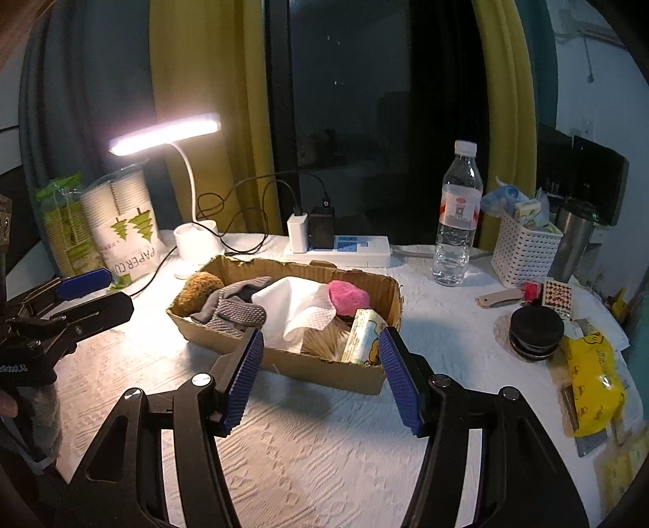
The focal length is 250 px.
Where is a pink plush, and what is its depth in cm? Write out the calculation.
Location: (348, 297)
Edges: (329, 298), (369, 298)
Span in the image = 369 - 329 = 40 px
Actual span ≈ 4.3 cm
Distance = focal length · actual span / span in the image = 250 · 4.3 / 40 = 26.9 cm
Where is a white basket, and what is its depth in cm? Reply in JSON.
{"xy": [523, 254], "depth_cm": 30.4}
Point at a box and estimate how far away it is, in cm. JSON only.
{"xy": [348, 376], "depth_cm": 21.2}
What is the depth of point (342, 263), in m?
0.428
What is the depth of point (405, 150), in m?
0.760
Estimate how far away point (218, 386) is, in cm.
7.4
